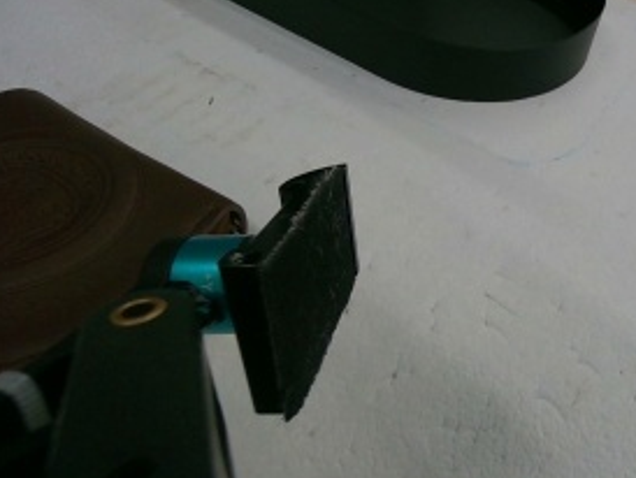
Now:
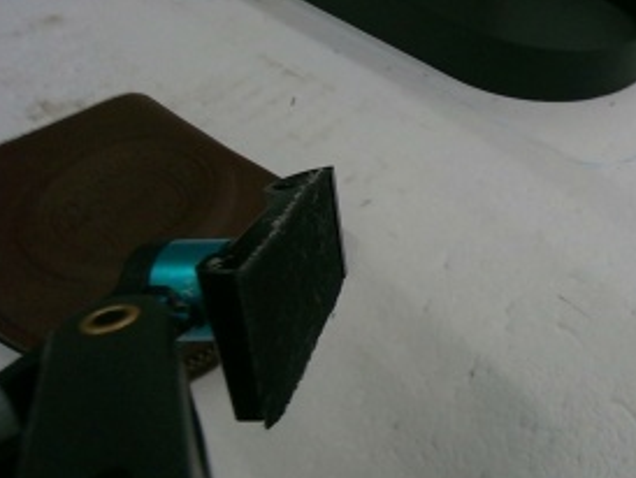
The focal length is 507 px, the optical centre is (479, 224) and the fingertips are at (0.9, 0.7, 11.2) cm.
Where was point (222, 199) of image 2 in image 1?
[118, 202]
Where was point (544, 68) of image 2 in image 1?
[472, 67]
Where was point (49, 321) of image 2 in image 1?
out of view
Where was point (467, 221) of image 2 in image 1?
[393, 221]
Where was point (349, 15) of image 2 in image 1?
[275, 14]
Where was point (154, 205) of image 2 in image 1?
[40, 208]
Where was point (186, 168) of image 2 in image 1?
[81, 168]
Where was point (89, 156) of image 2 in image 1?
out of view
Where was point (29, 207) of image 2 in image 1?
out of view
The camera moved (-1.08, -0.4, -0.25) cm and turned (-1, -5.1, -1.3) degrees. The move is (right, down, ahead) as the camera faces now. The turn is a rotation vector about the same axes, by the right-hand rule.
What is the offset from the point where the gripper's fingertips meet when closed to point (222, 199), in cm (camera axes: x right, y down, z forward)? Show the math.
In image 1: (118, 202)
Lens distortion: small
Without the rotation = (118, 202) rotated by (1, 5.1, 1.3) degrees = (182, 187)
Parallax in x = 182 - 222 = -40 px
Pixels from centre = 182 - 479 = -297 px
Depth = (focal length * move right - pixels from centre * move ahead) / parallax = (507 * (-1.08) - (-297) * (-0.25)) / (-40) = (-547.56 - 74.25) / (-40) = -621.81 / (-40) = 15.5 cm
Right of the camera = (x - centre x) * depth / focal length = (222 - 479) * 15.5 / 507 = -7.9 cm
Down from the camera = (y - centre y) * depth / focal length = (199 - 224) * 15.5 / 507 = -0.8 cm
Offset = (right, down, depth) - fingertips = (-7.9, -0.8, 15.5) - (0.9, 0.7, 11.2) = (-8.8, -1.5, 4.3) cm
Between the fingers? no
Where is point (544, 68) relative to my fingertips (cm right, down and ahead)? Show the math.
In image 1: (472, 67)
Lens distortion: small
Without the rotation = (472, 67) rotated by (1, 5.1, 1.3) degrees = (521, 57)
Parallax in x = 521 - 544 = -23 px
Pixels from centre = 521 - 479 = 42 px
Depth = (focal length * move right - pixels from centre * move ahead) / parallax = (507 * (-1.08) - 42 * (-0.25)) / (-23) = (-547.56 - (-10.5)) / (-23) = -537.06 / (-23) = 23.4 cm
Right of the camera = (x - centre x) * depth / focal length = (544 - 479) * 23.4 / 507 = 3.0 cm
Down from the camera = (y - centre y) * depth / focal length = (68 - 224) * 23.4 / 507 = -7.2 cm
Offset = (right, down, depth) - fingertips = (3.0, -7.2, 23.4) - (0.9, 0.7, 11.2) = (2.1, -7.9, 12.2) cm
Between the fingers? no
